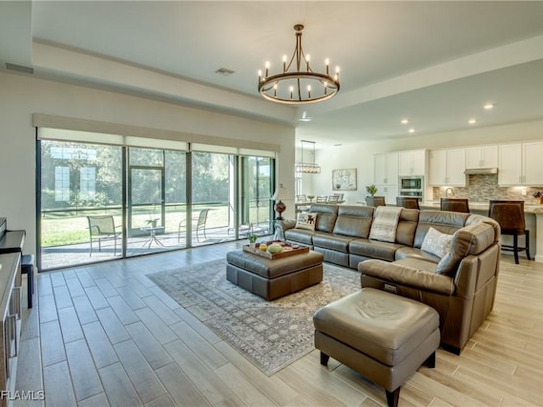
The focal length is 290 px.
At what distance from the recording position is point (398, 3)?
289 cm

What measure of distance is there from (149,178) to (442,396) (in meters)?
5.44

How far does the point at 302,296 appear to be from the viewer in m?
3.46

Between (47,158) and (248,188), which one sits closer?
(47,158)

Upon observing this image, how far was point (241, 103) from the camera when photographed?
20.0 feet

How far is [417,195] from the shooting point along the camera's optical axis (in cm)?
860

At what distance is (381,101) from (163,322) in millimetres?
5058

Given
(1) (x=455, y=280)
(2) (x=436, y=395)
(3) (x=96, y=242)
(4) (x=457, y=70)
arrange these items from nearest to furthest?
1. (2) (x=436, y=395)
2. (1) (x=455, y=280)
3. (4) (x=457, y=70)
4. (3) (x=96, y=242)

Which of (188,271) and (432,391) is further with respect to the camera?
(188,271)

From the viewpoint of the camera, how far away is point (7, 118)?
428 centimetres

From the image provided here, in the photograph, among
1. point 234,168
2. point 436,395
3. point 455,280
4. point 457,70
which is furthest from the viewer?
point 234,168

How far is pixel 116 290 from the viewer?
12.4ft

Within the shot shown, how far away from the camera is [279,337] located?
8.41 feet

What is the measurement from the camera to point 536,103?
539cm

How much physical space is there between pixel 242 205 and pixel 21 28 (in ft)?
16.1

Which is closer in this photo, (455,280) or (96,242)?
(455,280)

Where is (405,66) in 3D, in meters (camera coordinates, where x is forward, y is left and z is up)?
(4.42, -2.09, 2.14)

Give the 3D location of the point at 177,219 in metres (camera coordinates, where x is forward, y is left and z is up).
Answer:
(6.11, 1.96, -0.34)

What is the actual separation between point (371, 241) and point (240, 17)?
3.55m

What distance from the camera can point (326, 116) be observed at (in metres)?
6.67

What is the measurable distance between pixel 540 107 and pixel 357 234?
479 cm

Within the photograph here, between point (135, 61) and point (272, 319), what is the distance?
13.9ft

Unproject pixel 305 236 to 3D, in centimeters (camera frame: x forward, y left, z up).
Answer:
(523, -63, -61)
